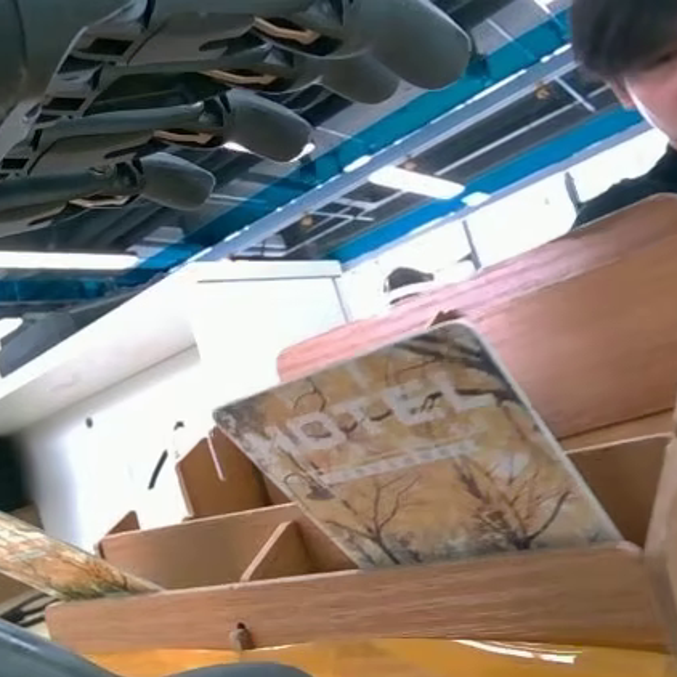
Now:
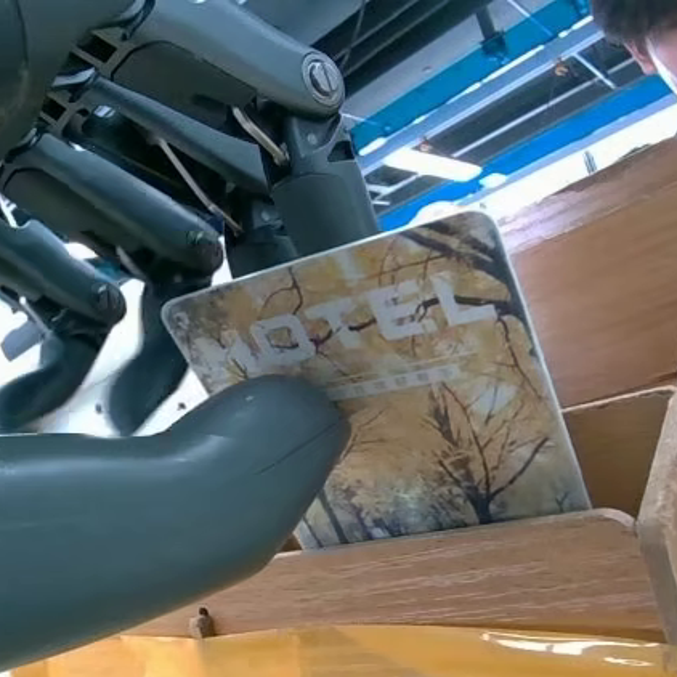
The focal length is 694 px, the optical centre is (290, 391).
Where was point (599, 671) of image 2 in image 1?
out of view
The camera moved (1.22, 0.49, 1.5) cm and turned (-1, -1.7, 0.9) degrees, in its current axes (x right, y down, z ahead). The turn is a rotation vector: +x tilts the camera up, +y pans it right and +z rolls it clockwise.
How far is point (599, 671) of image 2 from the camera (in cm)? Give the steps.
In image 1: out of view, so can't triangulate
Depth ≈ 8.9 cm
